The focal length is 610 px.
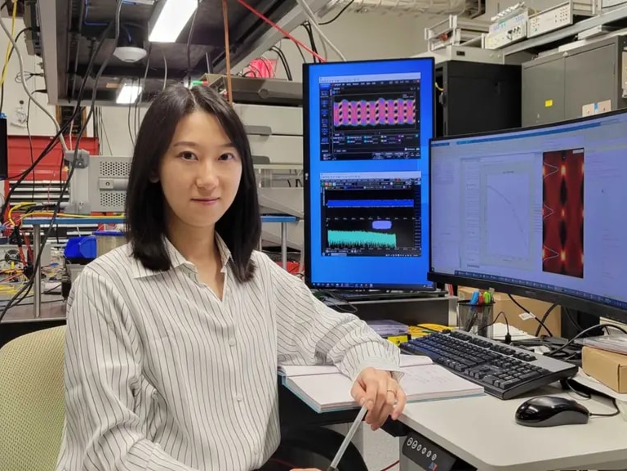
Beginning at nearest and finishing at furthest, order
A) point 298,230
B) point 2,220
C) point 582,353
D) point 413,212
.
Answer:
point 582,353, point 413,212, point 298,230, point 2,220

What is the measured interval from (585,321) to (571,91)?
2478 millimetres

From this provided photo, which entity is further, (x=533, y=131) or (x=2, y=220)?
(x=2, y=220)

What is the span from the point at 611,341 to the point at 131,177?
36.0 inches

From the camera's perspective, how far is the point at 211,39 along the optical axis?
80.4 inches

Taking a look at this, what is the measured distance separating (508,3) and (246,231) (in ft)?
15.8

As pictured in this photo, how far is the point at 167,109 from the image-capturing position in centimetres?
105

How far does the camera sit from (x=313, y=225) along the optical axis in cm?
173

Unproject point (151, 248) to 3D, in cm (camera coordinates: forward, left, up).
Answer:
(106, 28, -2)

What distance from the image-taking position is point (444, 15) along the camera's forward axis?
6.07m

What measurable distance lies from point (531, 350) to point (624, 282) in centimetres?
28

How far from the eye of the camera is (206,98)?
107 centimetres

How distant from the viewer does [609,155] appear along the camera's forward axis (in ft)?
3.50

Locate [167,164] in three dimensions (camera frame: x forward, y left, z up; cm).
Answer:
(104, 25, 12)

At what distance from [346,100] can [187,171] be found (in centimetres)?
79

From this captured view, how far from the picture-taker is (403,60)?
167 centimetres

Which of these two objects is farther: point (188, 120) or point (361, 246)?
point (361, 246)

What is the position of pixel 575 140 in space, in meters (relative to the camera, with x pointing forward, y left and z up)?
(1.14, -0.49, 0.18)

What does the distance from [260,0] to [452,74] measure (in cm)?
222

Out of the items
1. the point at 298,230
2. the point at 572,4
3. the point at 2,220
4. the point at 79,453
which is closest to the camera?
the point at 79,453

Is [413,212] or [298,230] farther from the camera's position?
[298,230]

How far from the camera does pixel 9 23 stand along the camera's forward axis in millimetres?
2365

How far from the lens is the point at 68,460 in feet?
3.03
